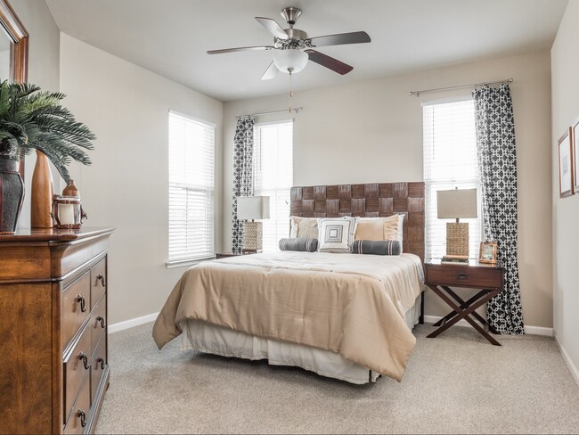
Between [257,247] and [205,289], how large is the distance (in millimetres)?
1958

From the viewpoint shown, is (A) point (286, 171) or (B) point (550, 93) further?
(A) point (286, 171)

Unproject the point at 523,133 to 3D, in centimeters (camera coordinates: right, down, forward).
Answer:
(241, -87, 409)

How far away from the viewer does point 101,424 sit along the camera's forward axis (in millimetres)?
2236

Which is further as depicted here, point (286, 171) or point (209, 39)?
point (286, 171)

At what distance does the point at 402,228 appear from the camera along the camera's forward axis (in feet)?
14.6

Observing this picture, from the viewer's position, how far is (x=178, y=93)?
16.3 feet

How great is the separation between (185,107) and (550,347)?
187 inches

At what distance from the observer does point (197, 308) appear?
308 cm

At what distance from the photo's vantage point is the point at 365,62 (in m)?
4.30

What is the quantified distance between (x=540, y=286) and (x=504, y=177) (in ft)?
3.78

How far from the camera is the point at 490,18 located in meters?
3.34

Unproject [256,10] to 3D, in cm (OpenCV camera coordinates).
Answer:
(-26, -167, 320)

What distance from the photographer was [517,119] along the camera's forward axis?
4113mm

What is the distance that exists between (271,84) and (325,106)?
0.75 m

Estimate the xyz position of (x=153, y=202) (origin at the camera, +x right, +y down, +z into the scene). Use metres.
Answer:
(-1.58, -0.17, 4.61)

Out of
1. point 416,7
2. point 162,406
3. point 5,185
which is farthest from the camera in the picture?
point 416,7

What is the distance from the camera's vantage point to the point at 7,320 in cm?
145

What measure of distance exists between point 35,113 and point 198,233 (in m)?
3.75

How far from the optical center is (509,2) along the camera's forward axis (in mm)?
3086

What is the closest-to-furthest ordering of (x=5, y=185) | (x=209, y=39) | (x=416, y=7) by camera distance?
(x=5, y=185)
(x=416, y=7)
(x=209, y=39)

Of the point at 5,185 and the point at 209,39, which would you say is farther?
the point at 209,39

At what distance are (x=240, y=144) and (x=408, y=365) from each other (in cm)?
365
